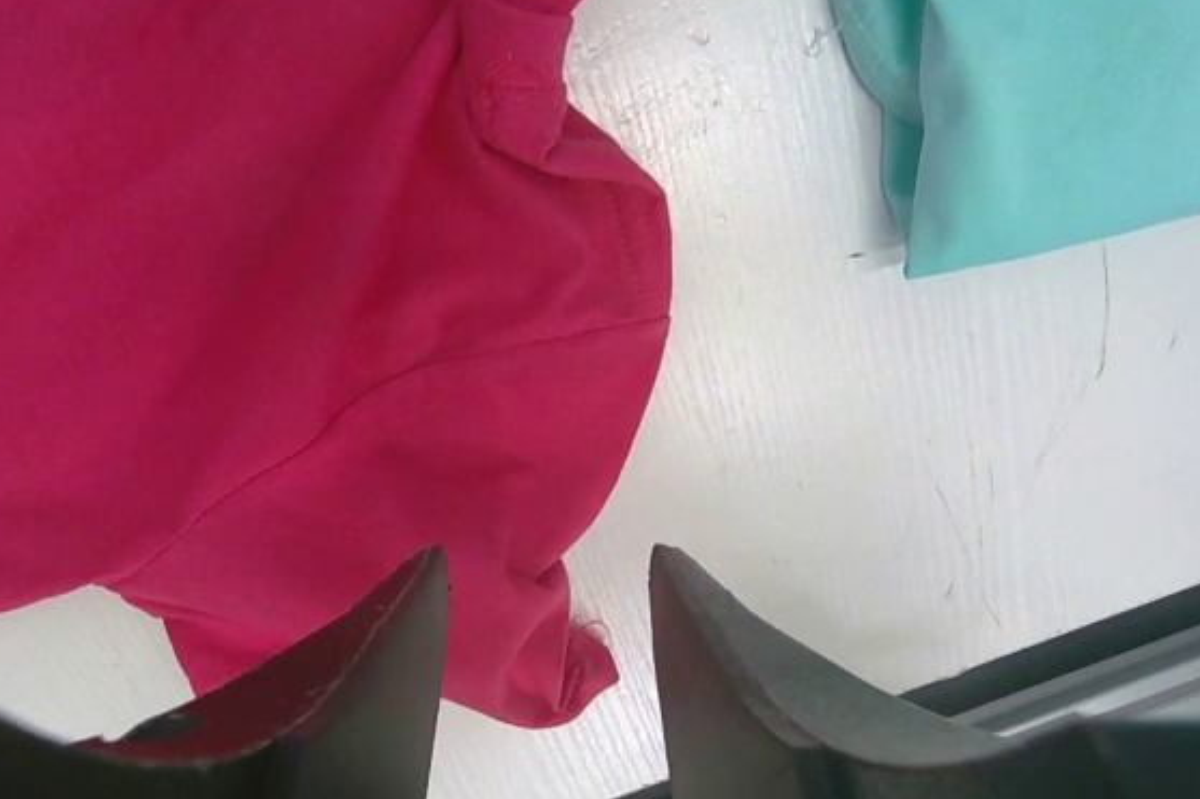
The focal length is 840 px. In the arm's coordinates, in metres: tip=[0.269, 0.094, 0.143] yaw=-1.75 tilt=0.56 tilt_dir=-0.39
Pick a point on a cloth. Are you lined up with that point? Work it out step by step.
Cloth: at (266, 283)
Where the gripper would land: (500, 398)
Offset right in the image: about -0.068 m
Offset up in the image: about 0.038 m
Image right, in the arm's axes = (cos(yaw), sin(yaw)) = (cos(-1.75), sin(-1.75)) = (-0.178, -0.984)
Image up, in the arm's axes = (-sin(yaw), cos(yaw)) = (0.984, -0.178)
Move = offset right * image right + offset up * image up = -0.068 * (-0.178, -0.984) + 0.038 * (0.984, -0.178) = (0.049, 0.060) m
New position = tip + move = (0.269, 0.094) + (0.049, 0.060) = (0.318, 0.154) m
Length of the move = sqrt(0.049^2 + 0.060^2) = 0.077 m
Lined up (within 0.02 m)? 0.077 >= 0.02, so no
